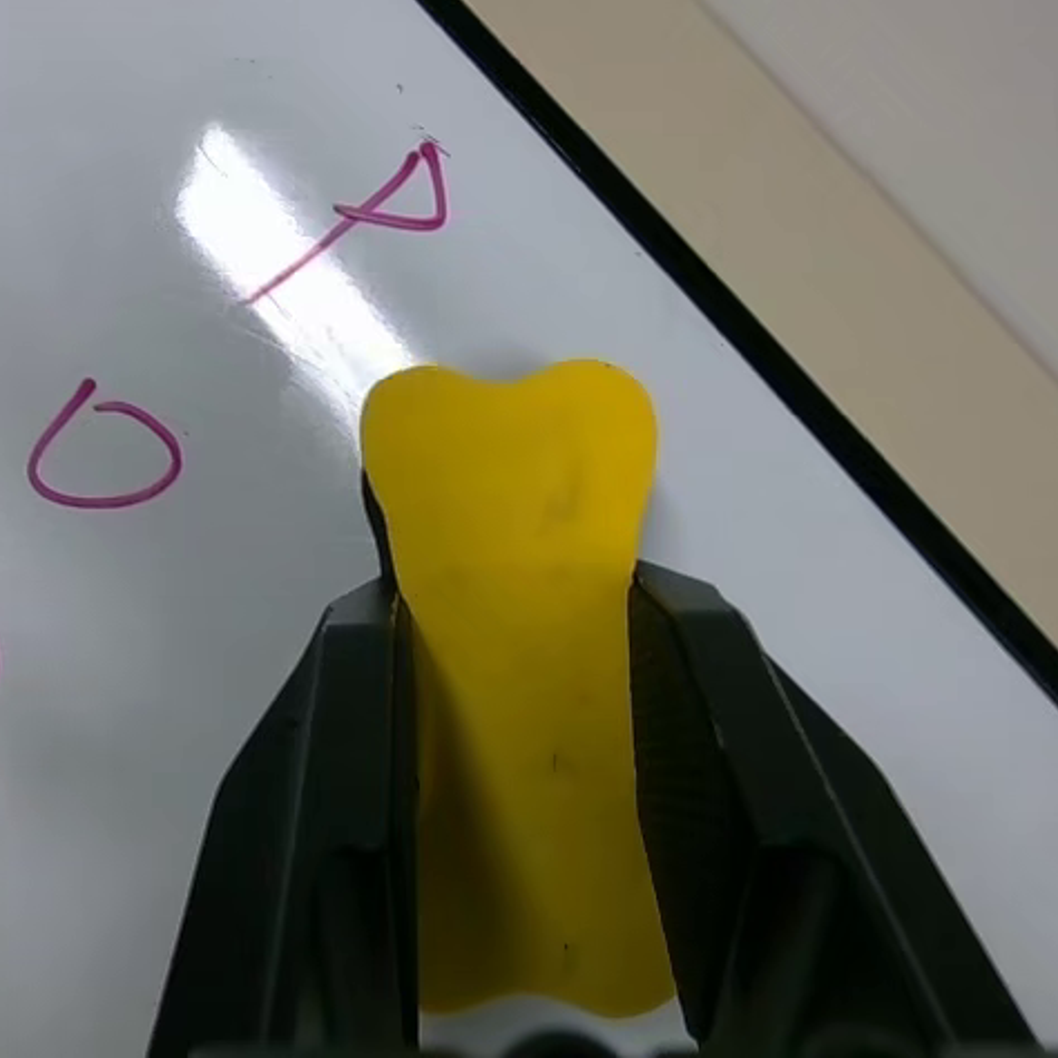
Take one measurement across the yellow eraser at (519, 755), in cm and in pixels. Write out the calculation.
True size ≈ 6.3 cm
Opposite edges: (506, 383), (528, 992)
Apparent size = √((528 − 506)² + (992 − 383)²) = 609 px
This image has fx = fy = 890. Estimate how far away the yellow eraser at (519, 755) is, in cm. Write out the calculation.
Distance from the camera = focal length × true size / apparent size = 890 × 6.3 / 609 = 9.2 cm
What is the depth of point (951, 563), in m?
0.118
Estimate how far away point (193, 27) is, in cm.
13.0
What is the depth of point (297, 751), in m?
0.070
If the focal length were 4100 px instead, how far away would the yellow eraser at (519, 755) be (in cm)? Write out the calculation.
Distance from the camera = focal length × true size / apparent size = 4100 × 6.3 / 609 = 42.4 cm
